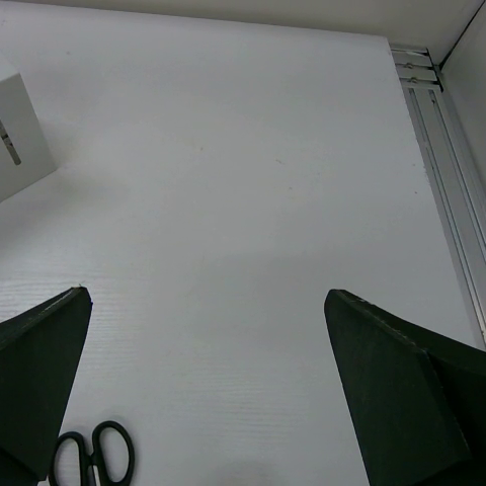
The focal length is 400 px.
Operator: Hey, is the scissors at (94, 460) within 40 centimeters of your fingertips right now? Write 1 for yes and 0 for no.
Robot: 1
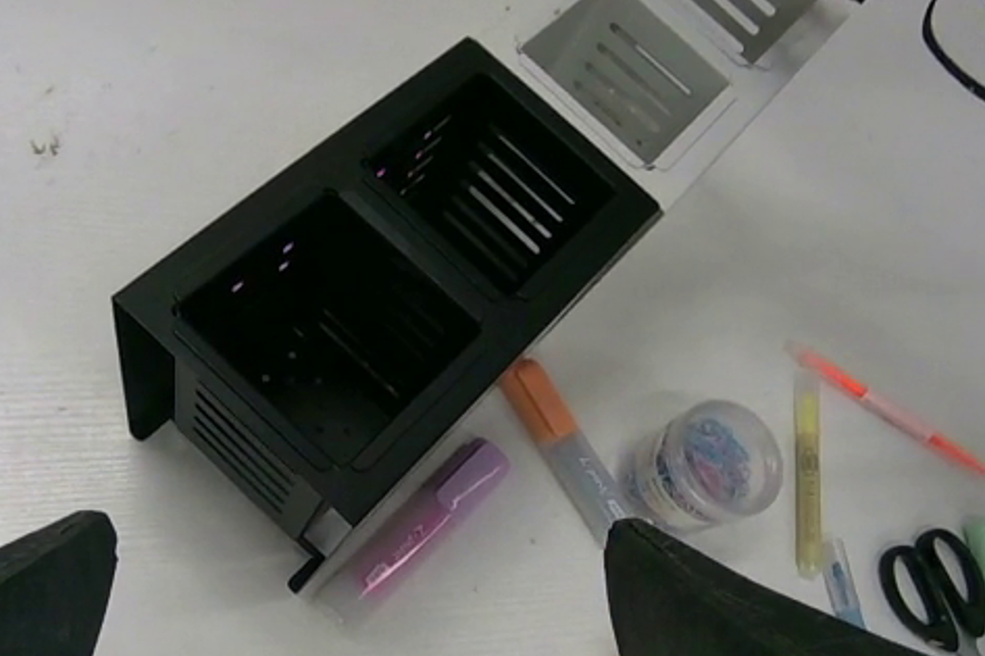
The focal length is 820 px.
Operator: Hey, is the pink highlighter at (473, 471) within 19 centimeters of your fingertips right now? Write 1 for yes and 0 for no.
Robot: 0
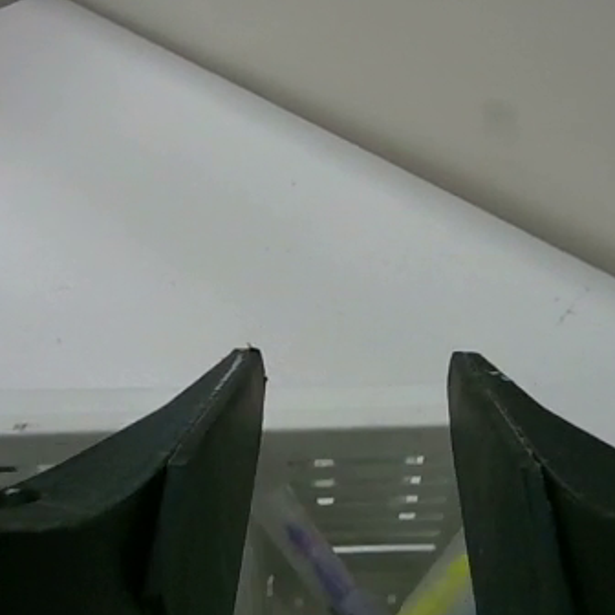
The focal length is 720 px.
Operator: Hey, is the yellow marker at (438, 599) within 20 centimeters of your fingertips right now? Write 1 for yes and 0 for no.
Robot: 1
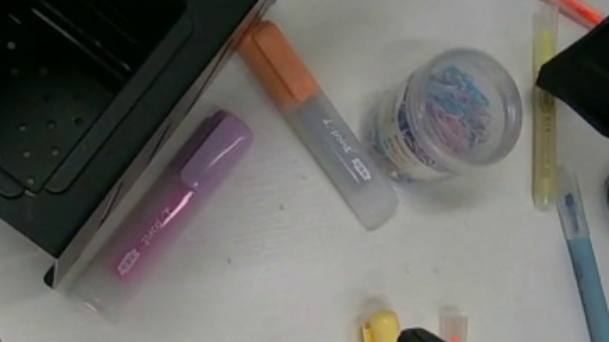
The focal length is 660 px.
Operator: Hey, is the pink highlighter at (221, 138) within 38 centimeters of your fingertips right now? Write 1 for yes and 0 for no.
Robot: 1
